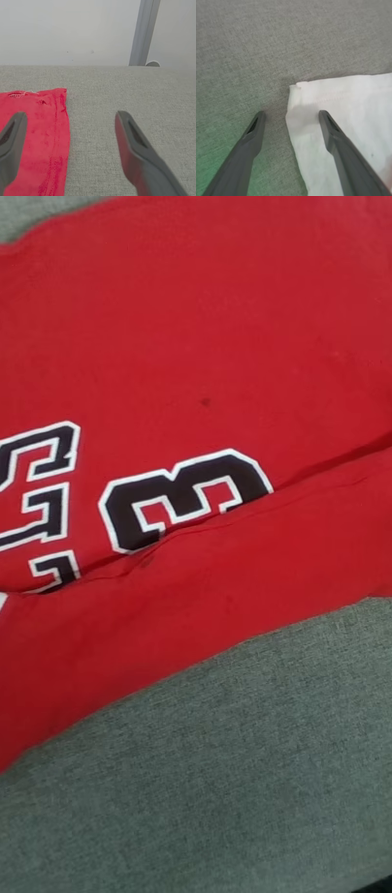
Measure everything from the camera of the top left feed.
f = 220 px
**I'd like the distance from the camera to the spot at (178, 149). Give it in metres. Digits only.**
0.264

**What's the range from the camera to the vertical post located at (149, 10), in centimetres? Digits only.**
53.9

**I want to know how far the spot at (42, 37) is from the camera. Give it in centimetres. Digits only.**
52.7

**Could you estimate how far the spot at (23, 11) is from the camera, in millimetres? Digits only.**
480

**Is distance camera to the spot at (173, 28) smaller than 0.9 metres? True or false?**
True

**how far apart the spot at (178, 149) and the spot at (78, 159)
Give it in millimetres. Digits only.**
116

